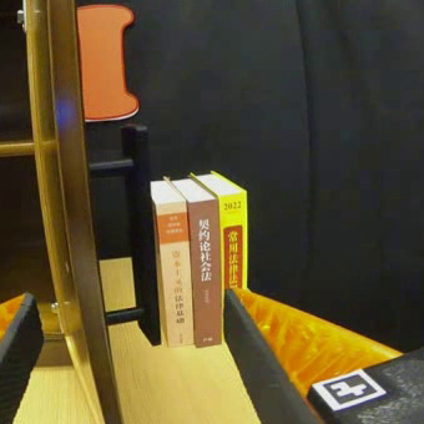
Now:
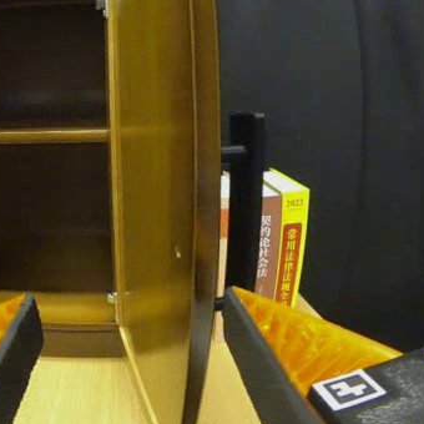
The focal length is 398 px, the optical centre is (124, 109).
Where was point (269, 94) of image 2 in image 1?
[212, 96]
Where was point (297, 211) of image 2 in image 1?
[236, 213]
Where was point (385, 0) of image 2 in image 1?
out of view
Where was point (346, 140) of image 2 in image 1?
[293, 138]
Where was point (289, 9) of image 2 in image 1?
[229, 11]
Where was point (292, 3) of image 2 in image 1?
[231, 4]
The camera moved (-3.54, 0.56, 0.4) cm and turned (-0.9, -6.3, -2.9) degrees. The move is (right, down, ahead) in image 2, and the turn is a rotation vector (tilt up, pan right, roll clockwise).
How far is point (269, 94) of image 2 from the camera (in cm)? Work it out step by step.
Match in image 1: (212, 96)
Lens distortion: too large to triangulate
Depth by eye ≈ 98.4 cm
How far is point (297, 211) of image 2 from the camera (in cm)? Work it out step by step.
Match in image 1: (236, 213)
Lens distortion: too large to triangulate
Depth by eye ≈ 49.3 cm
